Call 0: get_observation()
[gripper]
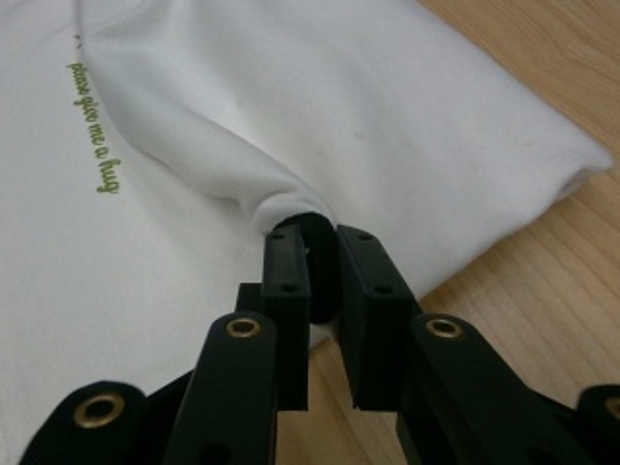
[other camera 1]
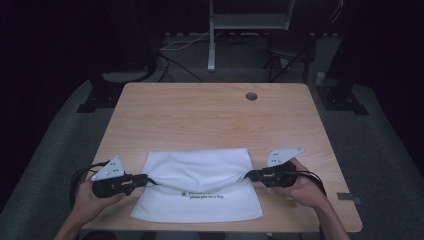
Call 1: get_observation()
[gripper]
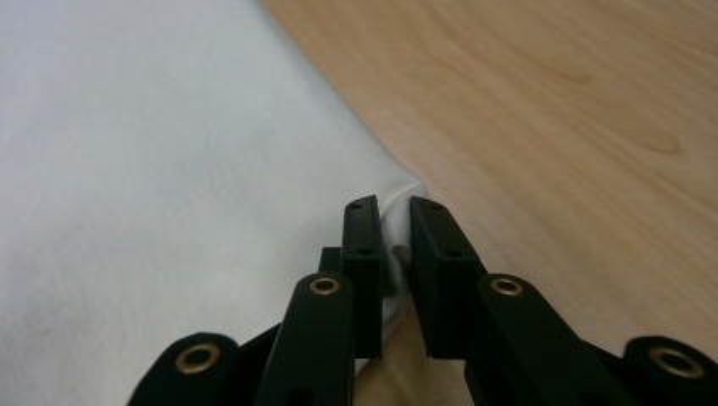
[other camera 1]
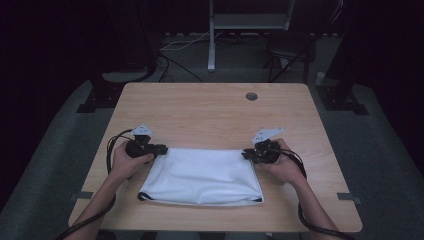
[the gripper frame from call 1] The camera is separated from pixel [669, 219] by 12.3 cm.
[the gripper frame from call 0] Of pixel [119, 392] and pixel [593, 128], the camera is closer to pixel [119, 392].
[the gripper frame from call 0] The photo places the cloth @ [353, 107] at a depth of 16.3 cm.
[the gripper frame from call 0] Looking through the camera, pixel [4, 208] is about 15.8 cm away.
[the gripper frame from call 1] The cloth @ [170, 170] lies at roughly 10.1 cm from the camera.
